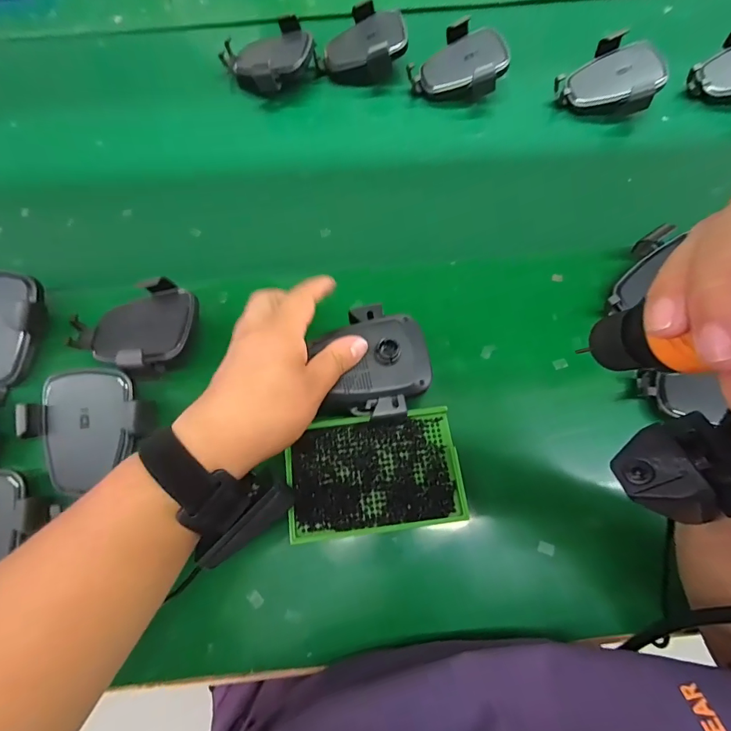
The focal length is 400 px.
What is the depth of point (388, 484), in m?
0.32
